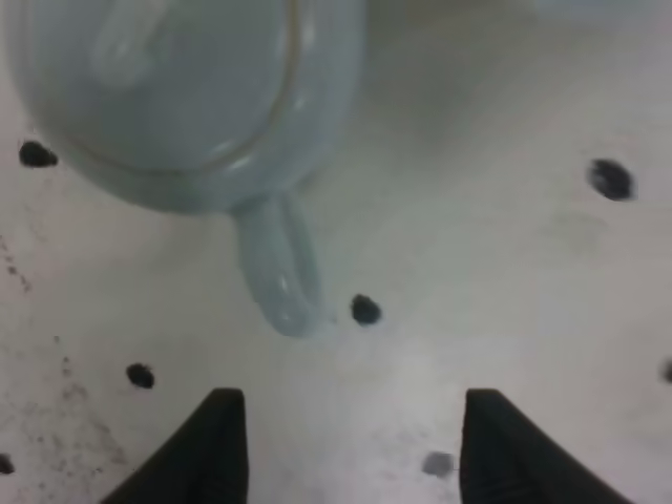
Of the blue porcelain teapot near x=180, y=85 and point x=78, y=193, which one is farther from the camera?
point x=78, y=193

